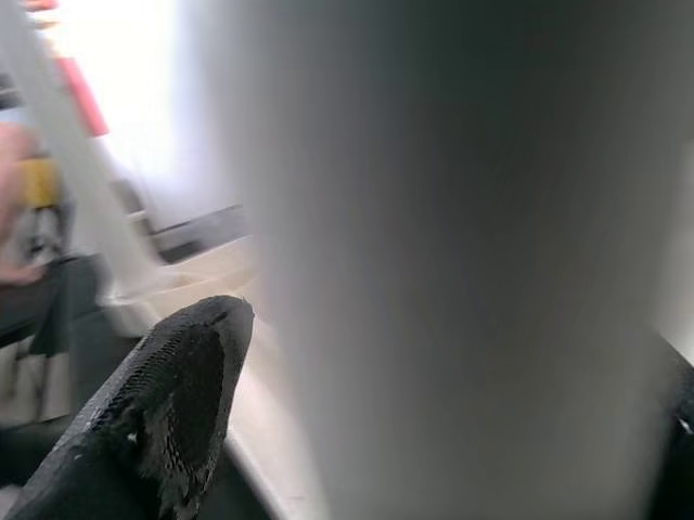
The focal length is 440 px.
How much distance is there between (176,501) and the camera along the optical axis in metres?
0.065

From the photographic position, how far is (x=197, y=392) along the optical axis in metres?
0.072

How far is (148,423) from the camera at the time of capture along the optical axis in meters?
0.063

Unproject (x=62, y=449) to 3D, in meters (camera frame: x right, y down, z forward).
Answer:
(-0.038, 0.026, 0.059)

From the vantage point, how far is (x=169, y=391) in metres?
0.067

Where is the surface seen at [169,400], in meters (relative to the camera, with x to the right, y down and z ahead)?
(-0.027, 0.022, 0.066)

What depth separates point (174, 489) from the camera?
0.213 feet

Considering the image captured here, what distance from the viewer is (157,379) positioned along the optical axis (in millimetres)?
67

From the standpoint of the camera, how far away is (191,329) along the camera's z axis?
79mm

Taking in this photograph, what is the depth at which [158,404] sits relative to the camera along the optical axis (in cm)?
6.5

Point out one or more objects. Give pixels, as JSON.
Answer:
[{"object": "table leg", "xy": [455, 260]}]
